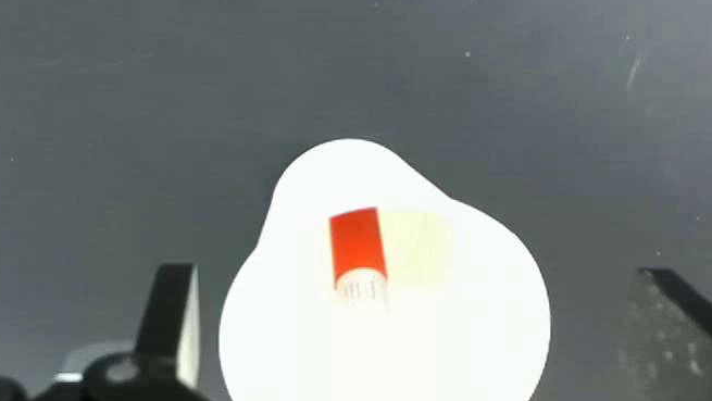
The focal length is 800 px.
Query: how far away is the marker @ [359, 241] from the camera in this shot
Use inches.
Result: 10.7in
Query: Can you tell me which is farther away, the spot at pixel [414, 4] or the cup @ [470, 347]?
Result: the spot at pixel [414, 4]
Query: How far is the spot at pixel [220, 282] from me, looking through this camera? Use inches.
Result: 12.9in
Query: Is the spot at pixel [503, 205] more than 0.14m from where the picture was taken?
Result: yes
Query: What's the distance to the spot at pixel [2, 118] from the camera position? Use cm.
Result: 29.5cm
